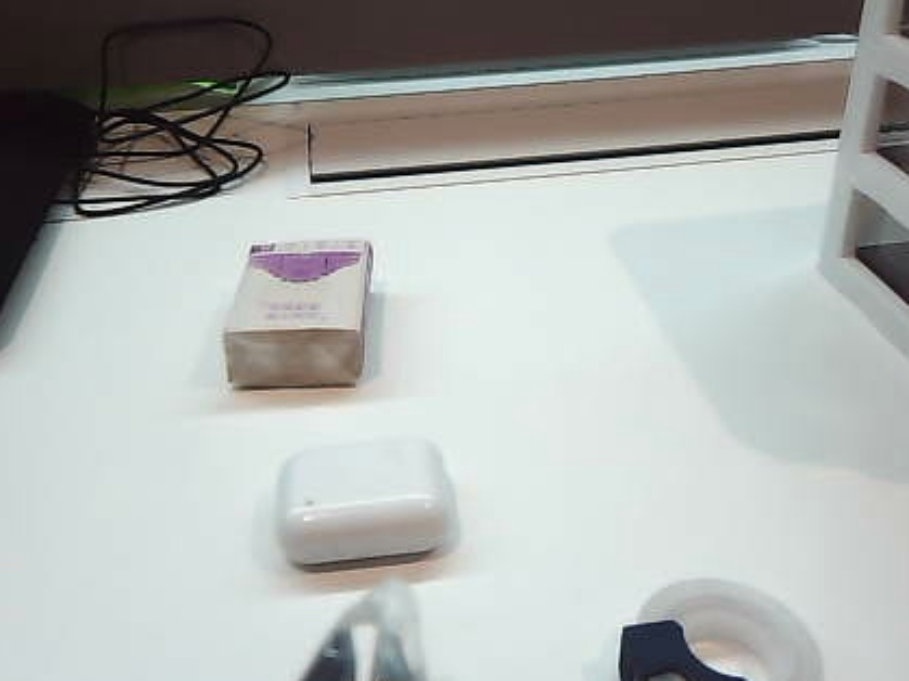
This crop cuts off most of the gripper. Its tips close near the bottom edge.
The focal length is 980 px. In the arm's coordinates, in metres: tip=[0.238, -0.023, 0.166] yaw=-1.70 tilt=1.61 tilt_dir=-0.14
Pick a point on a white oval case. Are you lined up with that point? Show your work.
White oval case: at (365, 499)
Where the gripper would land if lowered straight down: below the image
Offset right in the image ≈ -0.027 m
Offset up in the image ≈ 0.173 m
Image right, in the arm's axes = (cos(yaw), sin(yaw)) = (cos(-1.70), sin(-1.70)) = (-0.129, -0.992)
Image up, in the arm's axes = (-sin(yaw), cos(yaw)) = (0.992, -0.129)
Move = offset right * image right + offset up * image up = -0.027 * (-0.129, -0.992) + 0.173 * (0.992, -0.129) = (0.175, 0.004) m
Goal = tip + move = (0.238, -0.023) + (0.175, 0.004) = (0.413, -0.019) m
Distance to move = sqrt(0.175^2 + 0.004^2) = 0.175 m
Lined up (within 0.02 m)? 0.175 >= 0.02, so no
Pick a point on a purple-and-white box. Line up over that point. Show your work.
Purple-and-white box: at (300, 311)
Where the gripper would land if lowered straight down: below the image
Offset right in the image ≈ -0.059 m
Offset up in the image ≈ 0.272 m
Image right, in the arm's axes = (cos(yaw), sin(yaw)) = (cos(-1.70), sin(-1.70)) = (-0.129, -0.992)
Image up, in the arm's axes = (-sin(yaw), cos(yaw)) = (0.992, -0.129)
Move = offset right * image right + offset up * image up = -0.059 * (-0.129, -0.992) + 0.272 * (0.992, -0.129) = (0.277, 0.023) m
Goal = tip + move = (0.238, -0.023) + (0.277, 0.023) = (0.515, 0.000) m
Distance to move = sqrt(0.277^2 + 0.023^2) = 0.278 m
Lined up already (within 0.02 m)? 0.278 >= 0.02, so no
